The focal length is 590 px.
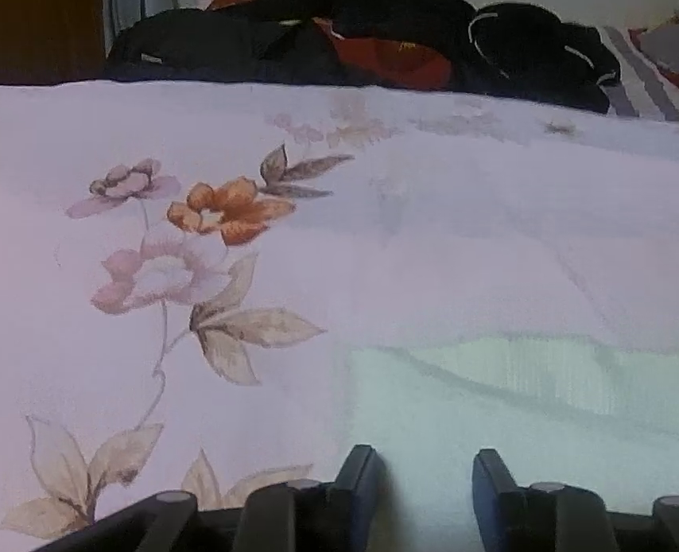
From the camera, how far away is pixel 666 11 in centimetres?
144.3

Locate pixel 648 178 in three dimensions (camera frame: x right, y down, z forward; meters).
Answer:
(0.165, -0.056, 0.286)

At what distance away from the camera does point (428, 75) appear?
95.6cm

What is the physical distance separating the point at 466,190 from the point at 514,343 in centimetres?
9.9

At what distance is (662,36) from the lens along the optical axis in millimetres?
1327

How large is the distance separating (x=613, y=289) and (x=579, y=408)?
6.6 centimetres

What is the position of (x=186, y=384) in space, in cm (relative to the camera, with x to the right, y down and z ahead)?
(-5.3, 3.6, 19.6)

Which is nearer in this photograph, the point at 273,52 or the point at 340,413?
the point at 340,413

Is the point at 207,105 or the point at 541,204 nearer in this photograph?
the point at 541,204

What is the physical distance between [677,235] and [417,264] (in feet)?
0.428

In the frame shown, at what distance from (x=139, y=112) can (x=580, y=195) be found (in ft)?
0.894

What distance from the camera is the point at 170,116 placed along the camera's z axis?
350 millimetres

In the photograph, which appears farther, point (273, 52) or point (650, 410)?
point (273, 52)

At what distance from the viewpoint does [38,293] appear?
0.231 metres

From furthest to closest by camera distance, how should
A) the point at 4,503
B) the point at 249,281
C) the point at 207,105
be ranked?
the point at 207,105, the point at 249,281, the point at 4,503

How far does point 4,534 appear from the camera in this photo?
0.151 metres

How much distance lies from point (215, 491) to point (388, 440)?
54 mm

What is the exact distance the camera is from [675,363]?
0.188 metres

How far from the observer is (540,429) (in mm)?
172

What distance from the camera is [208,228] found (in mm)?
252

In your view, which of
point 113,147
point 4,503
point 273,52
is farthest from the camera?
point 273,52

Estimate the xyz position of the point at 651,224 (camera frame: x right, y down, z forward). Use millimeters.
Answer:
(148, -27, 254)

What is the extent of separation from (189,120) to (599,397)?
276 millimetres
